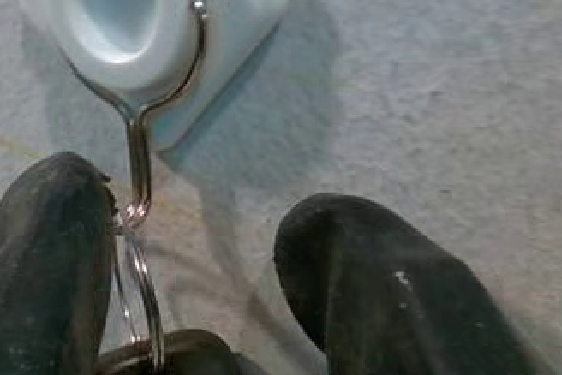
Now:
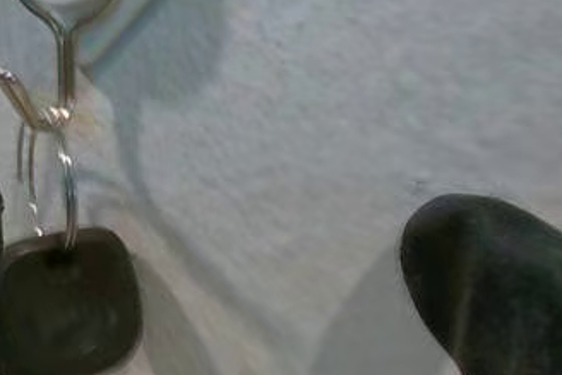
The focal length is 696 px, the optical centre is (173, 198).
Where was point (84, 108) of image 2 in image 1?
[165, 196]
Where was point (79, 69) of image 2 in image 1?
[155, 155]
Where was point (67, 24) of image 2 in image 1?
[138, 108]
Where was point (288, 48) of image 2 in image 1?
[421, 122]
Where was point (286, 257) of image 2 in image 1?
hidden
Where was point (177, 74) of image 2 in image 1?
[276, 154]
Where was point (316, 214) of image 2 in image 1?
hidden
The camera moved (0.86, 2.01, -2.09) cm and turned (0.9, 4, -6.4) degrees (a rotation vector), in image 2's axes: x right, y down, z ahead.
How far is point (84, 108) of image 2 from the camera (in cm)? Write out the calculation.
Match in image 1: (165, 196)
Lens distortion: small
With the camera's turn undone = (165, 196) rotated by (-0.9, -4, 6.4) degrees = (116, 203)
Shift in y = 203 - 108 = 95 px
Pixels from centre = 203 - 198 = 5 px
Depth = (focal length * move down - pixels from centre * move ahead) / shift = (696 * 2.01 - 5 * (-2.09)) / 95 = (1398.96 - (-10.45)) / 95 = 1409.41 / 95 = 14.8 cm
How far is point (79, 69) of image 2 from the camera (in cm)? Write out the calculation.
Match in image 1: (155, 155)
Lens distortion: small
With the camera's turn undone = (155, 155) rotated by (-0.9, -4, 6.4) degrees = (111, 161)
Shift in y = 161 - 69 = 92 px
Pixels from centre = 161 - 198 = -37 px
Depth = (focal length * move down - pixels from centre * move ahead) / shift = (696 * 2.01 - (-37) * (-2.09)) / 92 = (1398.96 - 77.33) / 92 = 1321.63 / 92 = 14.4 cm
